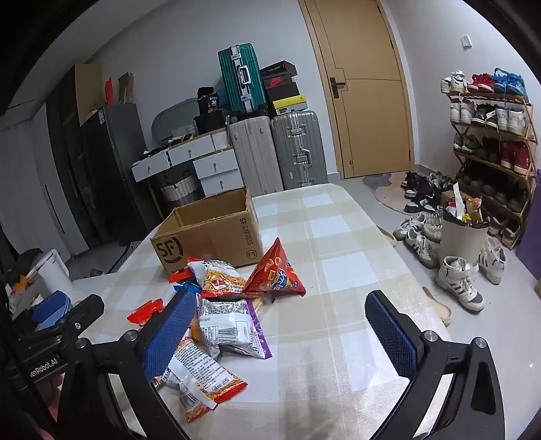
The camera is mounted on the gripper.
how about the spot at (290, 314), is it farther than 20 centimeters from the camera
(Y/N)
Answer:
Y
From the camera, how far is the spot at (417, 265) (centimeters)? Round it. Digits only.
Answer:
100
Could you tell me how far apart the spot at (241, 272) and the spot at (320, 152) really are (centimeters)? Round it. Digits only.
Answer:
154
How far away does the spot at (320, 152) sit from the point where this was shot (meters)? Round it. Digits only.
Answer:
1.66
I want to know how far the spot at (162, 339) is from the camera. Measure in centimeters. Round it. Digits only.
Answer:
7
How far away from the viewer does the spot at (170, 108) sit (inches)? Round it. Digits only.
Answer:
66
